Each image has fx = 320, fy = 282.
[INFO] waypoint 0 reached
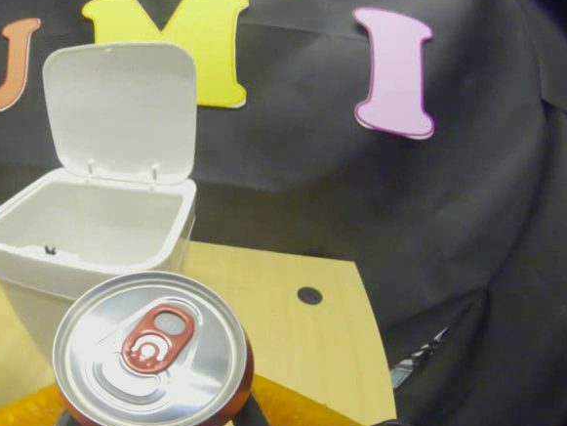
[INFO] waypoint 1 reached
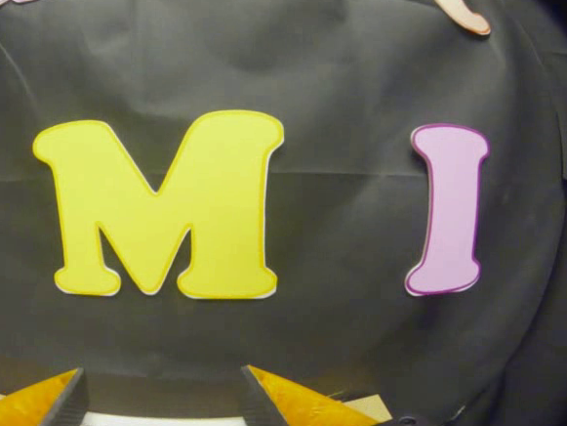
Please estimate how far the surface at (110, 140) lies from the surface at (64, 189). 10.3 centimetres.
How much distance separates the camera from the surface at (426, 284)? 47.9 centimetres.
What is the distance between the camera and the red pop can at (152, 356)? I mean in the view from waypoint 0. 8.2 centimetres.
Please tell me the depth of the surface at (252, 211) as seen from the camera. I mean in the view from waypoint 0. 67.6 centimetres.
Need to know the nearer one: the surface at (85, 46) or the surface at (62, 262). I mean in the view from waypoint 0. The surface at (62, 262).
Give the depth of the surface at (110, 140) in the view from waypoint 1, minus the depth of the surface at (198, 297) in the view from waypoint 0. 25.8 centimetres.
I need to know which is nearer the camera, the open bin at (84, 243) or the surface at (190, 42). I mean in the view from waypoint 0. The open bin at (84, 243).
